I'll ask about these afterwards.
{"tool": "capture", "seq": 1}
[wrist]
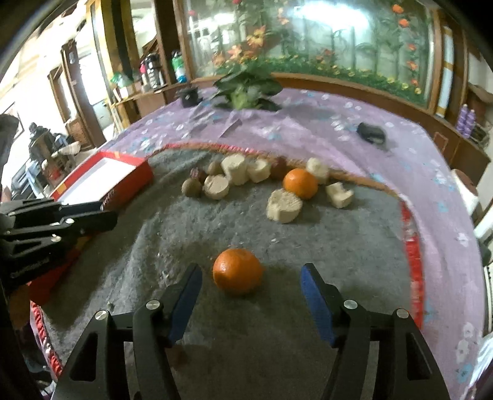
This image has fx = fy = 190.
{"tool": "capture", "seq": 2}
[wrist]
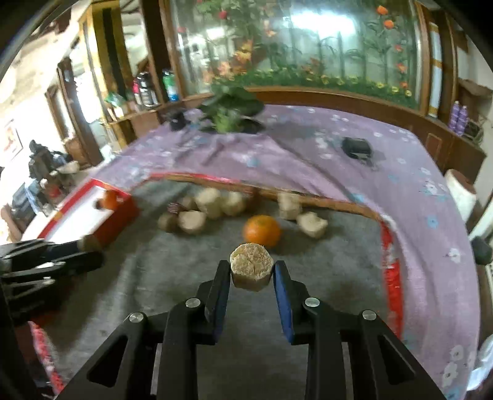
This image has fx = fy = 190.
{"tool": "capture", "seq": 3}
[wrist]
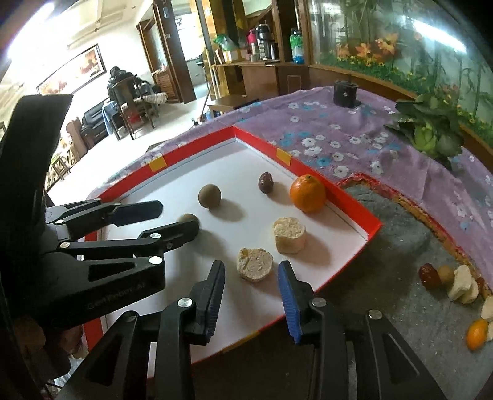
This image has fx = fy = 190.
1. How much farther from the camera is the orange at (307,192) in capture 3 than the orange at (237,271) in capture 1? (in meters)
0.044 m.
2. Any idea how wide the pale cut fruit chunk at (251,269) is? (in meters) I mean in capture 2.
0.027 m.
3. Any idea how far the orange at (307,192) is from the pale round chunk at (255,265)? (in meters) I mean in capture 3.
0.078 m.
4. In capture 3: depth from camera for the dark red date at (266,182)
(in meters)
0.193 m.
